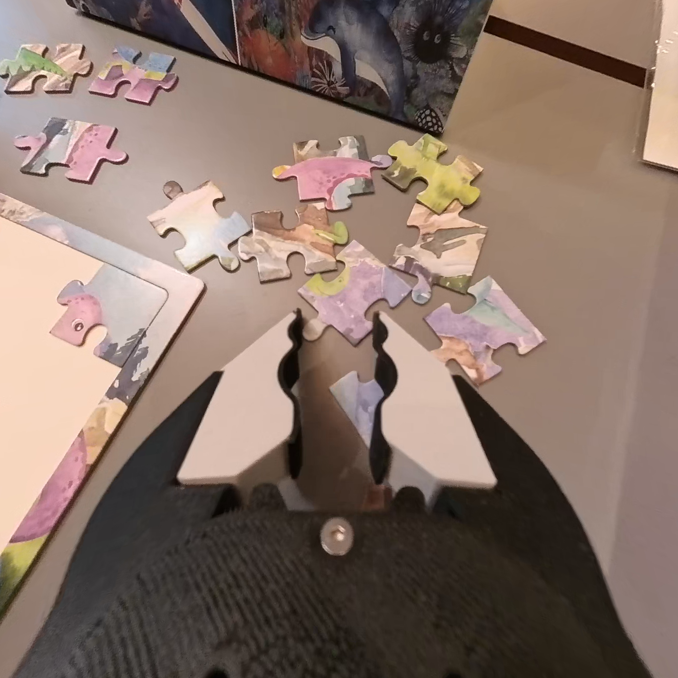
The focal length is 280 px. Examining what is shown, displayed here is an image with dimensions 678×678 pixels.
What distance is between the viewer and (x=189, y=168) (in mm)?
183

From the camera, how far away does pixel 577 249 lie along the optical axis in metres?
0.167

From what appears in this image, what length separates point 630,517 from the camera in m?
0.129

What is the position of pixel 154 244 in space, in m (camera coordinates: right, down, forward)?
(-0.109, -0.055, 0.168)

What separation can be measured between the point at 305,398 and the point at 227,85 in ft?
0.741

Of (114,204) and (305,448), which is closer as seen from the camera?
(305,448)

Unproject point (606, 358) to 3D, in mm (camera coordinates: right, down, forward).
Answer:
(140, 10, 149)

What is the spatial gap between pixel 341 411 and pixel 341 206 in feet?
0.401

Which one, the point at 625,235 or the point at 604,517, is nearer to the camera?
the point at 604,517

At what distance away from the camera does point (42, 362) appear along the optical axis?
14.8 cm

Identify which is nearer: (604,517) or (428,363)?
(428,363)

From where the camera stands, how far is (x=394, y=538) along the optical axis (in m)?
0.049

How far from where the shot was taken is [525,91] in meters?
0.200

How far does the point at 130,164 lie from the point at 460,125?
0.219 m

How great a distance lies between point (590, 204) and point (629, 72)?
0.408ft

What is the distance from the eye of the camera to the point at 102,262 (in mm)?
164

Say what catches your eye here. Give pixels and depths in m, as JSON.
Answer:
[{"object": "paper sheet", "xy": [660, 91], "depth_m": 0.195}]

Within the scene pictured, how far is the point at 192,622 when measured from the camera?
0.041 meters
